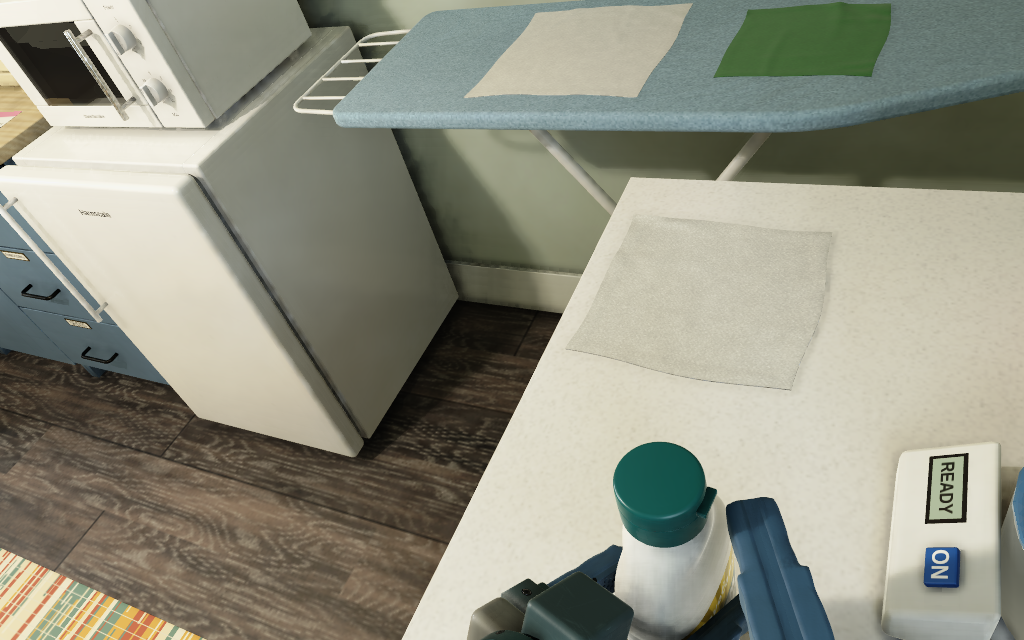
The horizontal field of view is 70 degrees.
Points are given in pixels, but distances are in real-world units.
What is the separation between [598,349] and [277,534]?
4.387ft

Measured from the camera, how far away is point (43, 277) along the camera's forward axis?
1880 mm

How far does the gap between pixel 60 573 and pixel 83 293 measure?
693mm

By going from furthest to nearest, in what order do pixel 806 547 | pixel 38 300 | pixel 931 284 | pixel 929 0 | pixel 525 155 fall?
pixel 38 300 > pixel 525 155 > pixel 929 0 > pixel 931 284 > pixel 806 547

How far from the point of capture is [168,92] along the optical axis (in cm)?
131.2

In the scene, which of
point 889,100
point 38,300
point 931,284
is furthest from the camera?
point 38,300

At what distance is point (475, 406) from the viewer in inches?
73.83

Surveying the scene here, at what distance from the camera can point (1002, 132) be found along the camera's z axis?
124.3cm

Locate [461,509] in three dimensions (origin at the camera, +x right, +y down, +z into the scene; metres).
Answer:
(-0.114, 0.428, 1.670)

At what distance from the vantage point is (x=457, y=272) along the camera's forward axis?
82.12 inches

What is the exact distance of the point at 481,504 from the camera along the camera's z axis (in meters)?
0.585

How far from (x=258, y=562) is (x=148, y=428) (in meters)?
0.666

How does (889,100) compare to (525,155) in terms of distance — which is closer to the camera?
(889,100)

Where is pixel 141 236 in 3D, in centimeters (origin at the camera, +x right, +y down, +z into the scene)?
(-70.7, -15.9, 140.9)

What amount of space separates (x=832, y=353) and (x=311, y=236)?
3.913ft

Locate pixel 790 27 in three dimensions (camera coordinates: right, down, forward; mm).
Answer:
(399, -419, 1058)

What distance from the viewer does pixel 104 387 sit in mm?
2301

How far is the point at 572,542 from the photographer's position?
0.543m

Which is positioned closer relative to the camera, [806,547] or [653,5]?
[806,547]

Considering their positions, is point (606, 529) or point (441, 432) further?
point (441, 432)

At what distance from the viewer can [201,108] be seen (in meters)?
1.331

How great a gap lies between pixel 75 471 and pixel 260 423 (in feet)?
2.084

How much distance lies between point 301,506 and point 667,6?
135.9 centimetres
